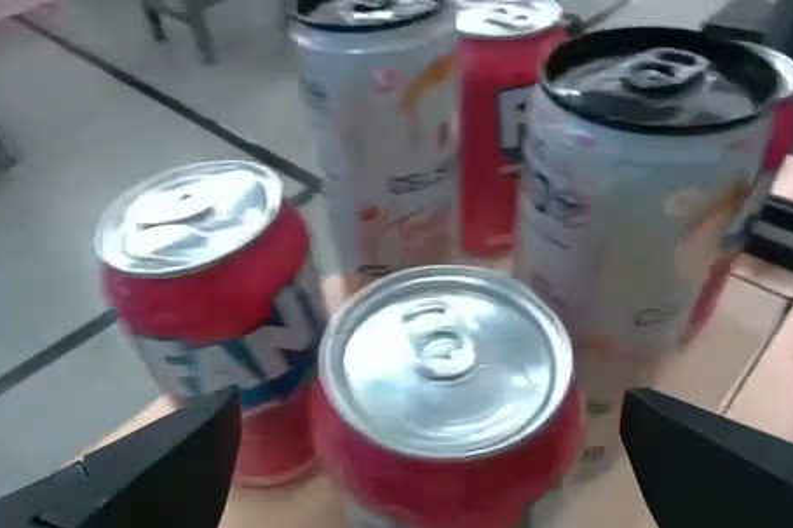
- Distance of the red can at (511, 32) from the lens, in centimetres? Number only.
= 23.9
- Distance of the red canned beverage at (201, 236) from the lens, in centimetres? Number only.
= 16.0
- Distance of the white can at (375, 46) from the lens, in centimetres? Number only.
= 17.2
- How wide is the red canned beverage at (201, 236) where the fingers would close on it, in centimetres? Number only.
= 5.9
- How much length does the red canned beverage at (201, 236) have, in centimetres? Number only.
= 12.1
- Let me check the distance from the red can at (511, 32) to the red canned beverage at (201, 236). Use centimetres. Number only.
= 16.5
